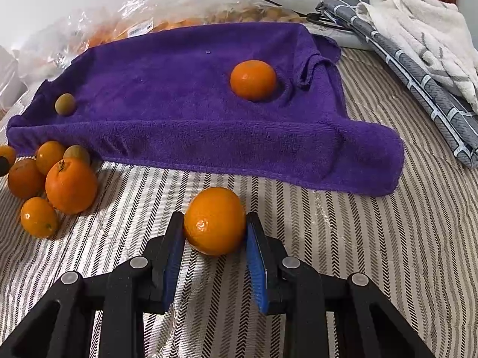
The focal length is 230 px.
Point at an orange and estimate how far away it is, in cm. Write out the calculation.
Pixel: (252, 79)
Edge pixels: (229, 81), (278, 81)
Apparent size = 278 - 229 = 49 px
Real size ≈ 4.1 cm
Distance = focal length * real size / apparent size = 230 * 4.1 / 49 = 19.2 cm
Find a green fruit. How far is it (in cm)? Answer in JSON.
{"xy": [65, 104], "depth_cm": 22.9}
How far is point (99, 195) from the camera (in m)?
0.159
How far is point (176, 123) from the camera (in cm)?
13.7
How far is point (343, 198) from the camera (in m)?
0.127
